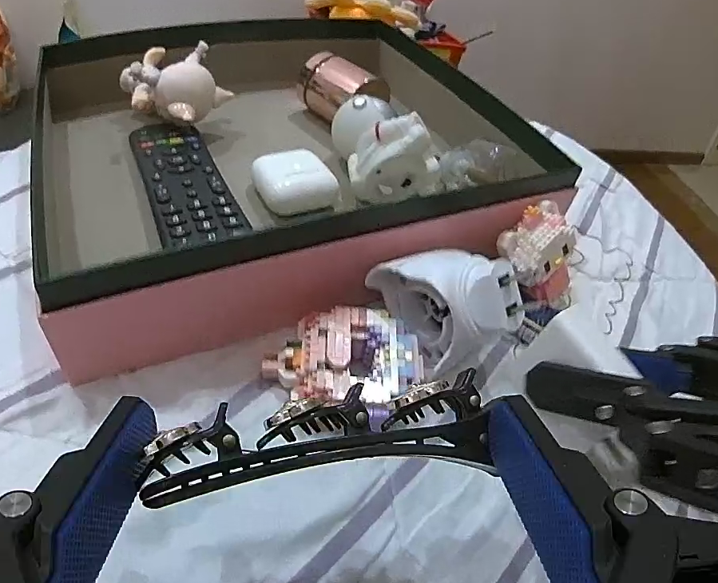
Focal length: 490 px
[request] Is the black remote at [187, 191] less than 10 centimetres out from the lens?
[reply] No.
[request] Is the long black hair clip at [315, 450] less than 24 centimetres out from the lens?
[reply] Yes.
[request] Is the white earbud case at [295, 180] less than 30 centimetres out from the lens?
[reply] Yes.
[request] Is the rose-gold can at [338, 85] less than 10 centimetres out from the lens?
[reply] No.
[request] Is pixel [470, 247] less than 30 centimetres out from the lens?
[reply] Yes.
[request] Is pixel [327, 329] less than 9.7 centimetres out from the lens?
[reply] No.
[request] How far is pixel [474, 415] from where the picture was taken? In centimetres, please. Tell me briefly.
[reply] 12.1 centimetres from the camera.
